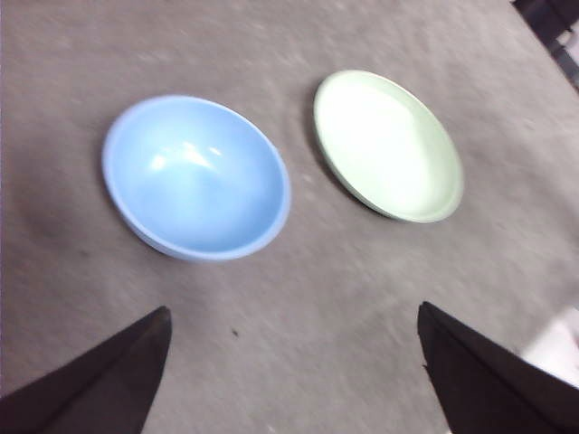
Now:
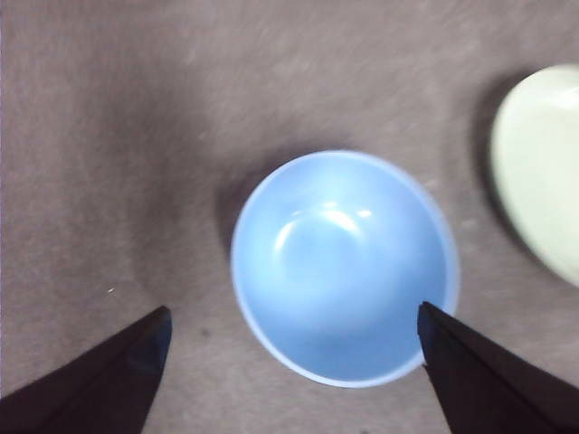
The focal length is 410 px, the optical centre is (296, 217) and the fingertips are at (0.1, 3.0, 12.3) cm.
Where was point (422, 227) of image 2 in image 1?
[263, 160]
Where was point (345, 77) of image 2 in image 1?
[199, 70]
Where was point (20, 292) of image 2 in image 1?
out of view
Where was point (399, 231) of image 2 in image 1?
[246, 166]
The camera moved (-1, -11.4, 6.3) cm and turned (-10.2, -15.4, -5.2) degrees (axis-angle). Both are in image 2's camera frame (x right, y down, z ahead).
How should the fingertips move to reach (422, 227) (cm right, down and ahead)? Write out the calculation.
In image 1: (263, 160)
Lens distortion: small
Without the rotation = (263, 160) rotated by (10.2, 15.4, 5.2) degrees = (385, 83)
Disparity in y = 83 − 227 = -144 px
Pixels from centre = 83 − 217 = -134 px
Depth = (focal length × move down − pixels from centre × move ahead) ÷ disparity = (410 × (-11.4) − (-134) × 6.3) ÷ (-144) = (-4674 − (-844.2)) ÷ (-144) = -3829.8 ÷ (-144) = 26.6 cm
Right of the camera = (x − centre x) × depth ÷ focal length = (422 − 296) × 26.6 ÷ 410 = 8.2 cm
Down from the camera = (y − centre y) × depth ÷ focal length = (227 − 217) × 26.6 ÷ 410 = 0.6 cm
Offset = (right, down, depth) − fingertips = (8.2, 0.6, 26.6) − (0.1, 3.0, 12.3) = (8.1, -2.4, 14.3) cm
Is that point where the fingertips would close? no
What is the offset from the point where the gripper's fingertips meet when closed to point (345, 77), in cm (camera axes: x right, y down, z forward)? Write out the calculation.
In image 1: (199, 70)
Lens distortion: small
Without the rotation = (199, 70) rotated by (10.2, 15.4, 5.2) degrees = (326, -18)
Disparity in y = -18 − 77 = -95 px
Pixels from centre = -18 − 217 = -235 px
Depth = (focal length × move down − pixels from centre × move ahead) ÷ disparity = (410 × (-11.4) − (-235) × 6.3) ÷ (-95) = (-4674 − (-1480.5)) ÷ (-95) = -3193.5 ÷ (-95) = 33.6 cm
Right of the camera = (x − centre x) × depth ÷ focal length = (345 − 296) × 33.6 ÷ 410 = 4.0 cm
Down from the camera = (y − centre y) × depth ÷ focal length = (77 − 217) × 33.6 ÷ 410 = -11.5 cm
Offset = (right, down, depth) − fingertips = (4.0, -11.5, 33.6) − (0.1, 3.0, 12.3) = (3.9, -14.5, 21.3) cm
Is that point where the fingertips would close? no
